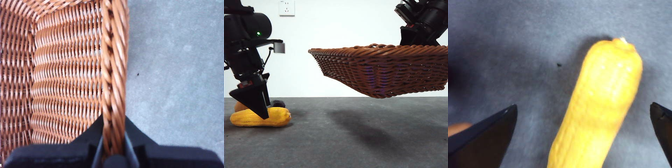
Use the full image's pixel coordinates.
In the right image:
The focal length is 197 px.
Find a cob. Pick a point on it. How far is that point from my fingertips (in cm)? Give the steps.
Where the fingertips would meet: pixel (584, 110), depth ≈ 13.3 cm
Cob: pixel (599, 104), depth ≈ 12.5 cm
Forward = object depth − fingertip depth = 12.5 − 13.3 = -0.8 cm
Right of the fingertips ≈ 0.9 cm
Down from the fingertips ≈ -0.5 cm
Total distance = √(forward² + right² + down²) = √((-0.8)² + 0.9² + (-0.5)²) = 1.3 cm
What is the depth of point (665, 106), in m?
0.159
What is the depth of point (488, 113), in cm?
17.8
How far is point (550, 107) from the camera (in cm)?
17.1
